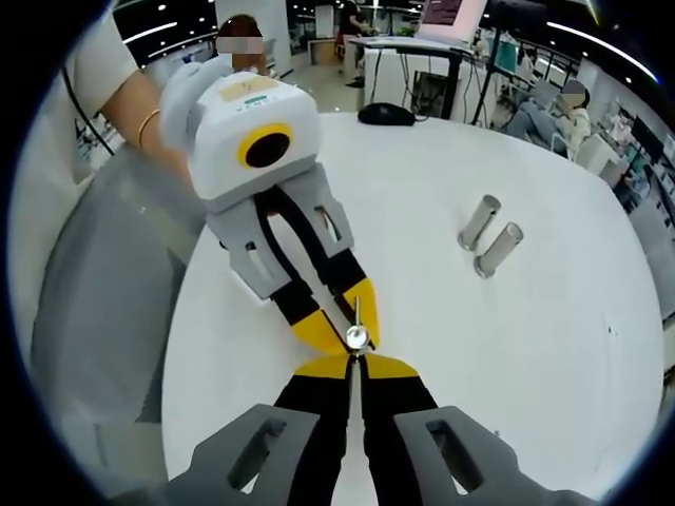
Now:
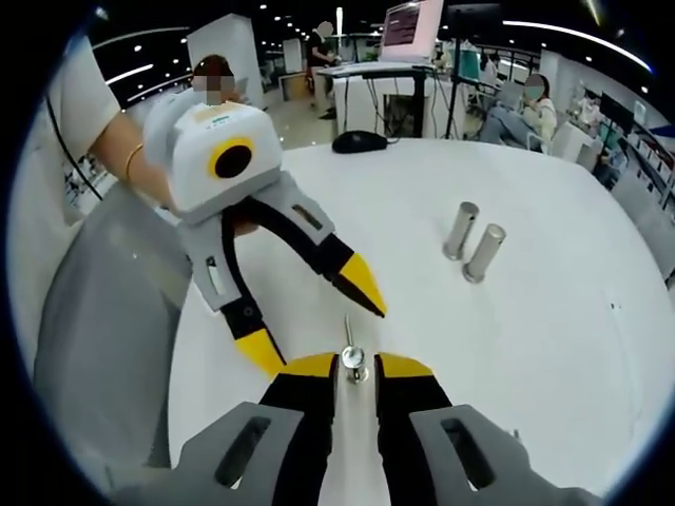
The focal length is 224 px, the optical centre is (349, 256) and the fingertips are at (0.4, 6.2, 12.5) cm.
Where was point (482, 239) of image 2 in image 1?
[499, 235]
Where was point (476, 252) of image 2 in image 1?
[491, 247]
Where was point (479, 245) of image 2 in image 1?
[495, 240]
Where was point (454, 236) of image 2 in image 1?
[471, 227]
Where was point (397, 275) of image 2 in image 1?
[408, 259]
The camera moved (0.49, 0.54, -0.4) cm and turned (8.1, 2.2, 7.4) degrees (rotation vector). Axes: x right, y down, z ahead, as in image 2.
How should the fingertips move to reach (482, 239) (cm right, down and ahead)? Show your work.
Match in image 1: (499, 235)
Lens distortion: too large to triangulate
Depth ≈ 17.7 cm
Right of the camera ≈ 12.0 cm
Down from the camera ≈ -1.6 cm
Offset = (right, down, depth) - fingertips = (12.0, -1.6, 17.7) - (0.4, 6.2, 12.5) = (11.6, -7.8, 5.2) cm
Between the fingers? no
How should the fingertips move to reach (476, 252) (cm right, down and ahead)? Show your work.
Match in image 1: (491, 247)
Lens distortion: too large to triangulate
Depth ≈ 19.1 cm
Right of the camera ≈ 12.2 cm
Down from the camera ≈ -0.4 cm
Offset = (right, down, depth) - fingertips = (12.2, -0.4, 19.1) - (0.4, 6.2, 12.5) = (11.8, -6.6, 6.6) cm
Between the fingers? no
